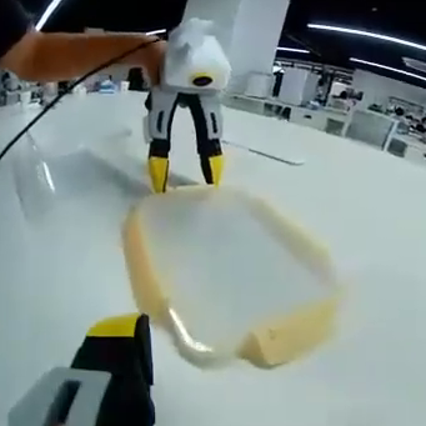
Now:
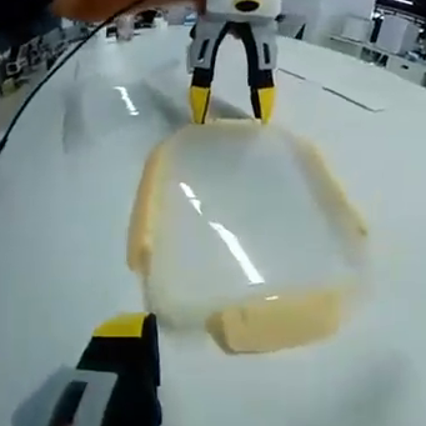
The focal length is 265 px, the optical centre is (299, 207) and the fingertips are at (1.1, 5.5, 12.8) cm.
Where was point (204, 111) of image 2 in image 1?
[164, 180]
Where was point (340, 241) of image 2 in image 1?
[313, 272]
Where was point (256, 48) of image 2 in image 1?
[205, 117]
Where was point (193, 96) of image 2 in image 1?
[152, 166]
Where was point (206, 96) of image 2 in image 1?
[166, 166]
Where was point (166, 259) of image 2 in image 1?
[184, 306]
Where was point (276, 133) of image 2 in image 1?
[229, 194]
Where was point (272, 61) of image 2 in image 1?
[219, 130]
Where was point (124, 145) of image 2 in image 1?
[92, 217]
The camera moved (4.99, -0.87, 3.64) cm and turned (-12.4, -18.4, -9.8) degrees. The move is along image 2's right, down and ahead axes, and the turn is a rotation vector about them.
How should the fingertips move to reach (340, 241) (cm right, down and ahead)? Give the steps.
In image 1: (313, 272)
Lens distortion: small
Without the rotation = (313, 272) rotated by (12.4, 18.4, 9.8) degrees = (394, 224)
Parallax in x = 394 - 340 = 54 px
Pixels from centre = 394 - 299 = 95 px
Depth = (focal length * move right - pixels from centre * move ahead) / parallax = (265 * 4.99 - 95 * 3.64) / 54 = (1322.35 - 345.8) / 54 = 976.55 / 54 = 18.1 cm
Right of the camera = (x - centre x) * depth / focal length = (340 - 299) * 18.1 / 265 = 2.8 cm
Down from the camera = (y - centre y) * depth / focal length = (241 - 207) * 18.1 / 265 = 2.3 cm
Offset = (right, down, depth) - fingertips = (2.8, 2.3, 18.1) - (1.1, 5.5, 12.8) = (1.7, -3.2, 5.3) cm
Between the fingers? no
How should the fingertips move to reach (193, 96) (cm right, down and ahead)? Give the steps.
In image 1: (152, 166)
Lens distortion: large, but it has little effect on this depth
Without the rotation = (152, 166) rotated by (12.4, 18.4, 9.8) degrees = (257, 95)
Parallax in x = 257 - 193 = 64 px
Pixels from centre = 257 - 299 = -42 px
Depth = (focal length * move right - pixels from centre * move ahead) / parallax = (265 * 4.99 - (-42) * 3.64) / 64 = (1322.35 - (-152.88)) / 64 = 1475.23 / 64 = 23.1 cm
Right of the camera ≈ -10.5 cm
Down from the camera ≈ -10.9 cm
Offset = (right, down, depth) - fingertips = (-10.5, -10.9, 23.1) - (1.1, 5.5, 12.8) = (-11.6, -16.4, 10.3) cm
Between the fingers? no
